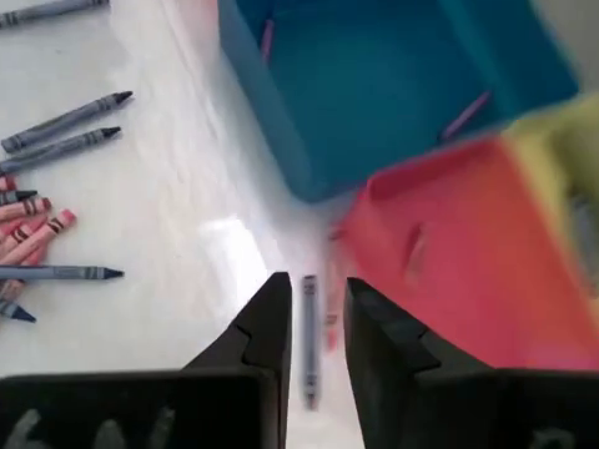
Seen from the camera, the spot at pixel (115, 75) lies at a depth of 0.288 m.
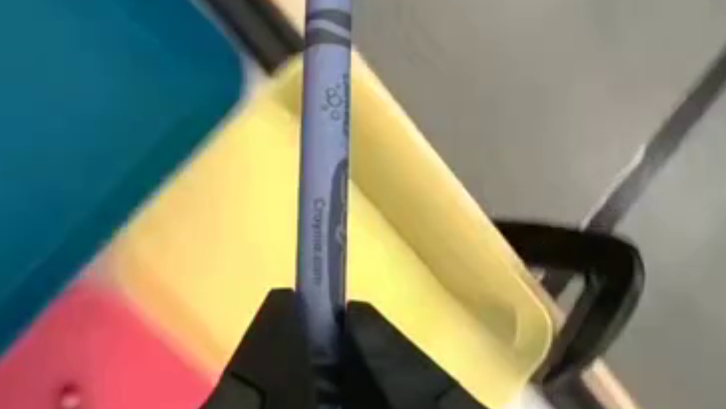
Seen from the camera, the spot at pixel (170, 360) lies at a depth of 0.303 m.
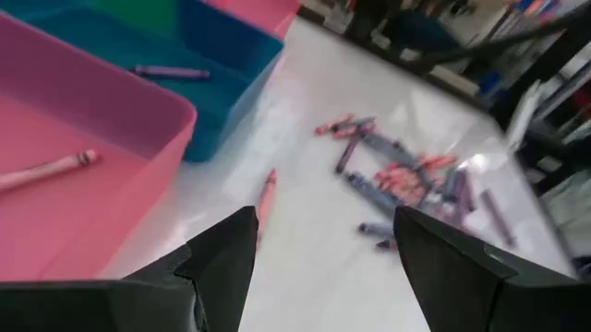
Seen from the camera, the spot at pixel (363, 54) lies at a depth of 0.682 m.
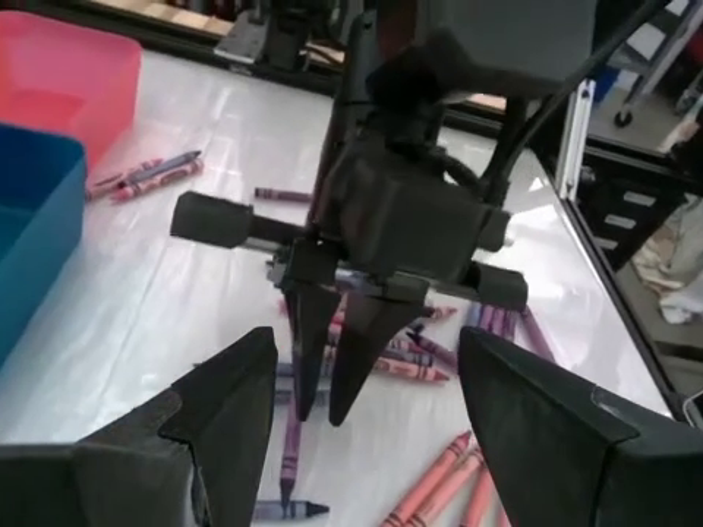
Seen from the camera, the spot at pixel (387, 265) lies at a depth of 0.194 m.
